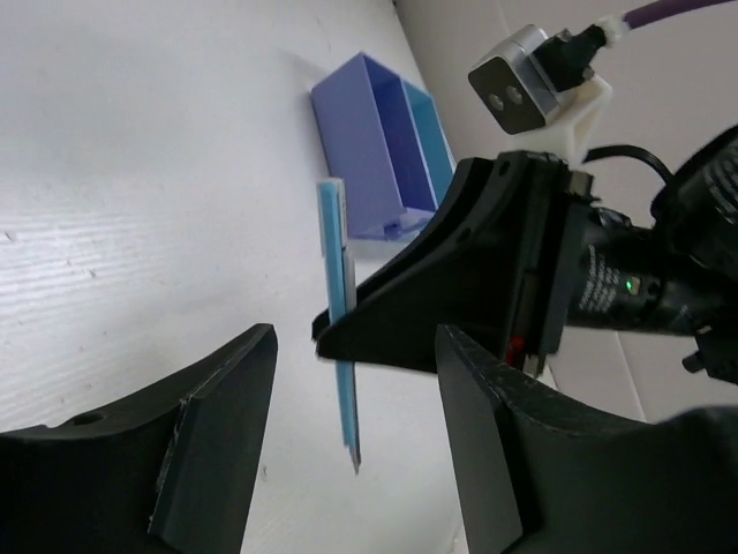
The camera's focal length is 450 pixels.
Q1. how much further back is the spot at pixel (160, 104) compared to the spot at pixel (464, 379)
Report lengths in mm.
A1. 214

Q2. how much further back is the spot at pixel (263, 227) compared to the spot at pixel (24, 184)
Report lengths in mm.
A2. 128

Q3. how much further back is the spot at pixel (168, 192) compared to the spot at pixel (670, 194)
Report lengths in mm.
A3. 102

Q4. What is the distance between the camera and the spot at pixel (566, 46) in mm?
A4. 187

